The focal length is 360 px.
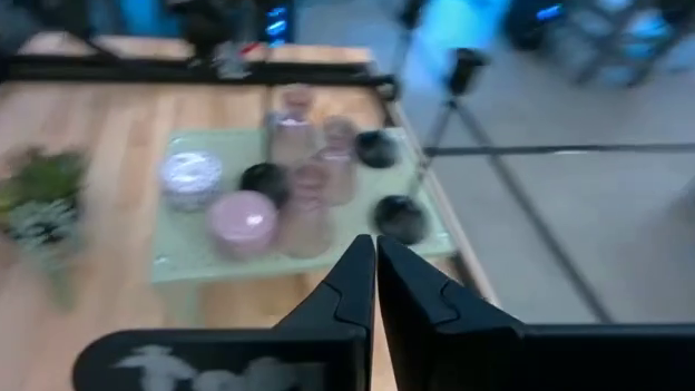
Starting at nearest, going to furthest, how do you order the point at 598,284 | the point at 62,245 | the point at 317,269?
1. the point at 317,269
2. the point at 62,245
3. the point at 598,284

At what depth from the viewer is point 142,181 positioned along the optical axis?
1.860 feet

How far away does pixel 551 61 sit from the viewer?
3.17m

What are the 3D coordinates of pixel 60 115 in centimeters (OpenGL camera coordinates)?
(-50.7, 14.2, -63.0)

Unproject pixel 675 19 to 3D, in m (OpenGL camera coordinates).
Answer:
(2.433, 1.305, -2.652)

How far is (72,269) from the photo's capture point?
458 millimetres

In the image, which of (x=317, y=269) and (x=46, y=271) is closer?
(x=317, y=269)

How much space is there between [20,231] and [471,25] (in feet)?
12.41

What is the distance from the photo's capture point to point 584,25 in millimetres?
2919

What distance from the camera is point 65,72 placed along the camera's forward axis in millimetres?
688

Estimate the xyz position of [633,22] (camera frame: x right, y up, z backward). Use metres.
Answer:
(2.101, 1.269, -2.621)

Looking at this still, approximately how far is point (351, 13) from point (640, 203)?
8.619 feet

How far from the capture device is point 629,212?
200.6cm

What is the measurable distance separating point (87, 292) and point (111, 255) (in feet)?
0.18

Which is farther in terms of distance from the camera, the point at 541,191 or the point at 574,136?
the point at 574,136

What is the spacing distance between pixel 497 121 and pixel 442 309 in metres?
2.58

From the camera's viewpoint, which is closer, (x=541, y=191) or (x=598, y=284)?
(x=598, y=284)

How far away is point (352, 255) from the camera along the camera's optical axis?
0.09 m

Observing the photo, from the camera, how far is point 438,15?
3.48 m

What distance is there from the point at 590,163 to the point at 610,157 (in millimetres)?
209

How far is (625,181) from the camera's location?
218.4 cm

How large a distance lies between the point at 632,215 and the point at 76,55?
2.51 m

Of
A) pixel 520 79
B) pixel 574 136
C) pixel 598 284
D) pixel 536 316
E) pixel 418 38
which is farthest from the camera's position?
pixel 418 38
